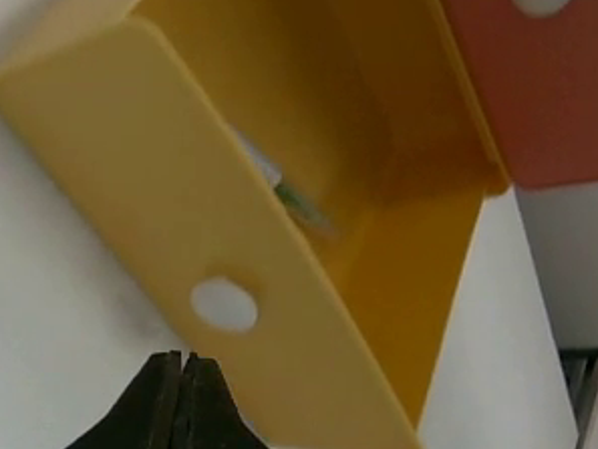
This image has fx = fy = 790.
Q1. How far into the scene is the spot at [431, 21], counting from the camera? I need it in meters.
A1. Estimated at 0.331 meters.

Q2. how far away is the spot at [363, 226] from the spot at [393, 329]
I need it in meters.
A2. Close to 0.073 meters.

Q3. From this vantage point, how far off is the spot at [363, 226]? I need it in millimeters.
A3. That's 386 millimeters.

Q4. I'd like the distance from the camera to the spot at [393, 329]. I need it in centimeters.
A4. Roughly 32.7 centimeters.

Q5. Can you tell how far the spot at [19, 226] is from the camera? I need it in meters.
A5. I'd estimate 0.219 meters.

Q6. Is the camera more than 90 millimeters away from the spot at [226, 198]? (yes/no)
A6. Yes

